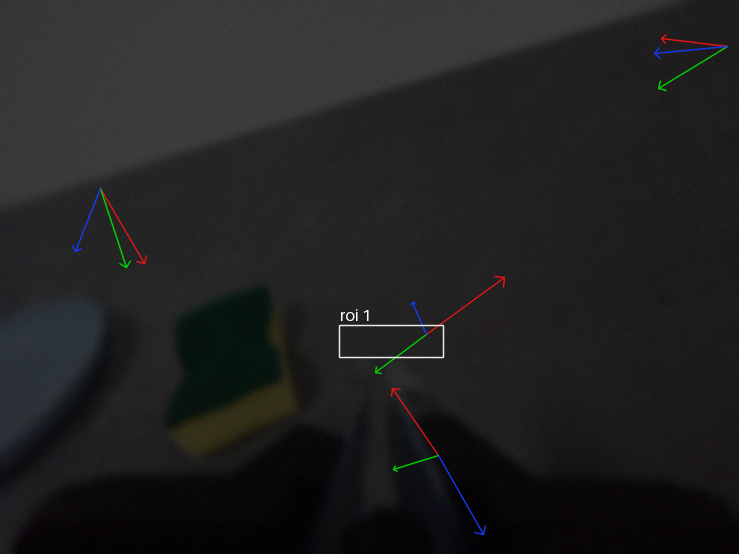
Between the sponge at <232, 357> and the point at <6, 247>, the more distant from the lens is the point at <6, 247>.
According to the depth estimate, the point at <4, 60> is 0.75 meters from the camera.
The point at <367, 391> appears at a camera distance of 0.11 meters.
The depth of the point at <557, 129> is 0.47 meters.
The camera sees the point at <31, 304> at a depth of 0.54 meters.
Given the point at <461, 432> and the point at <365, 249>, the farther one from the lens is the point at <365, 249>.
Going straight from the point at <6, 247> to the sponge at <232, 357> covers 0.61 meters.
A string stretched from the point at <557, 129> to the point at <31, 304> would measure 0.55 meters.
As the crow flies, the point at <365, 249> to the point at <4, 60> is 0.69 meters.
